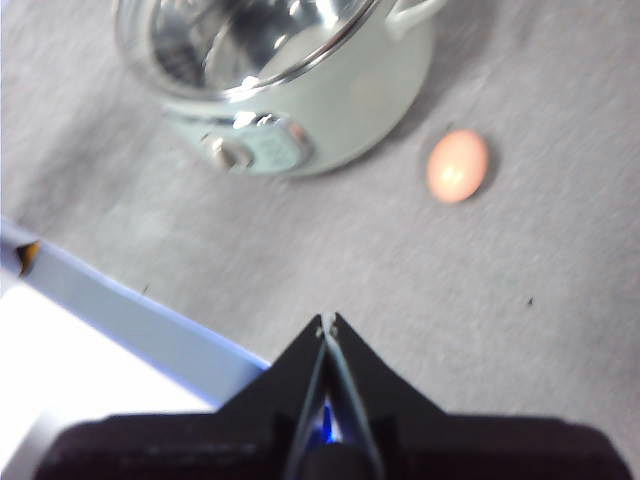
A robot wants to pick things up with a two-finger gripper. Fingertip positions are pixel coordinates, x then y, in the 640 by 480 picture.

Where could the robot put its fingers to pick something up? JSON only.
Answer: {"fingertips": [[418, 171], [500, 178]]}

